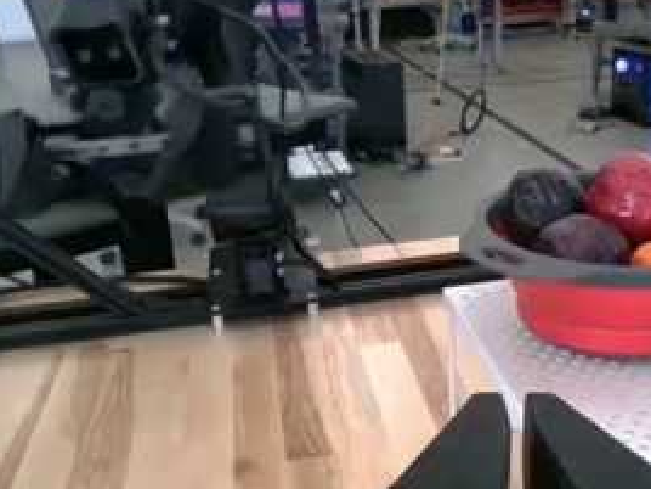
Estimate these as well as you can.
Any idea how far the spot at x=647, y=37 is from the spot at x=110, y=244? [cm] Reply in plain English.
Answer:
Taking depth into account, the spot at x=647, y=37 and the spot at x=110, y=244 are 475 cm apart.
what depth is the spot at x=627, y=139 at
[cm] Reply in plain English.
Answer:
The spot at x=627, y=139 appears at a camera distance of 457 cm.
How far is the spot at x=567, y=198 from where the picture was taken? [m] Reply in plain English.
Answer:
The distance between the lens and the spot at x=567, y=198 is 0.52 m.
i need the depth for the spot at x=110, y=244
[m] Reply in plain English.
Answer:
Seen from the camera, the spot at x=110, y=244 lies at a depth of 1.16 m.
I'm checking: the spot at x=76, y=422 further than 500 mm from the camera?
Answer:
yes
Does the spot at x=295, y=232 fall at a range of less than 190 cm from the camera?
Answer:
yes
